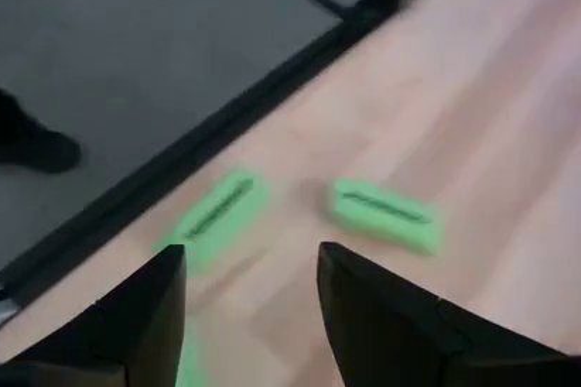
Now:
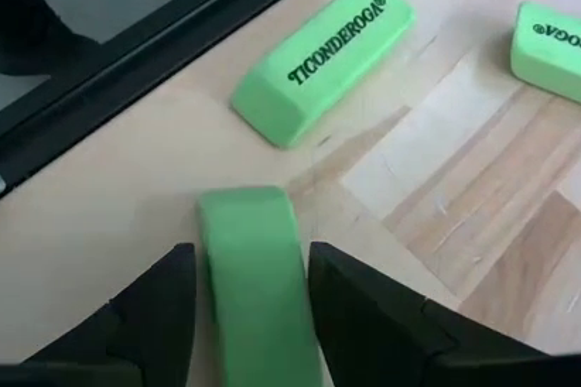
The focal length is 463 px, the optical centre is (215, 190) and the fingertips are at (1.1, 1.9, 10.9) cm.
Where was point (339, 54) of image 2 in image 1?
[221, 219]
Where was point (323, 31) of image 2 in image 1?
[209, 207]
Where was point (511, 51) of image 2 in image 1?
[329, 210]
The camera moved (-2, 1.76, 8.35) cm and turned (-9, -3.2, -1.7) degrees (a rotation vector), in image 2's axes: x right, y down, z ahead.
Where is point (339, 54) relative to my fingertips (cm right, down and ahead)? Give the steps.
Same point in image 1: (221, 219)
Lens distortion: small
Corrected for the turn = (221, 219) rotated by (9, 3.2, 1.7) degrees = (247, 147)
Shift in y = 147 - 54 = 93 px
Pixels from centre = 147 - 190 = -43 px
Depth = (focal length * move down - pixels from centre * move ahead) / shift = (463 * 1.76 - (-43) * 8.35) / 93 = (814.88 - (-359.05)) / 93 = 1173.93 / 93 = 12.6 cm
Right of the camera = (x - centre x) * depth / focal length = (339 - 215) * 12.6 / 463 = 3.4 cm
Down from the camera = (y - centre y) * depth / focal length = (54 - 190) * 12.6 / 463 = -3.7 cm
From the fingertips = (right, down, depth) - fingertips = (3.4, -3.7, 12.6) - (1.1, 1.9, 10.9) = (2.3, -5.6, 1.7) cm
Would the fingertips close on that exact spot? no
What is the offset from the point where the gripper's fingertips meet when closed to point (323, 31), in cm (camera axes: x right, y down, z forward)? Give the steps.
Same point in image 1: (209, 207)
Lens distortion: small
Corrected for the turn = (209, 207) rotated by (9, 3.2, 1.7) degrees = (236, 134)
Shift in y = 134 - 31 = 103 px
Pixels from centre = 134 - 190 = -56 px
Depth = (focal length * move down - pixels from centre * move ahead) / shift = (463 * 1.76 - (-56) * 8.35) / 103 = (814.88 - (-467.6)) / 103 = 1282.48 / 103 = 12.5 cm
Right of the camera = (x - centre x) * depth / focal length = (323 - 215) * 12.5 / 463 = 2.9 cm
Down from the camera = (y - centre y) * depth / focal length = (31 - 190) * 12.5 / 463 = -4.3 cm
From the fingertips = (right, down, depth) - fingertips = (2.9, -4.3, 12.5) - (1.1, 1.9, 10.9) = (1.8, -6.2, 1.6) cm
Would the fingertips close on that exact spot? no
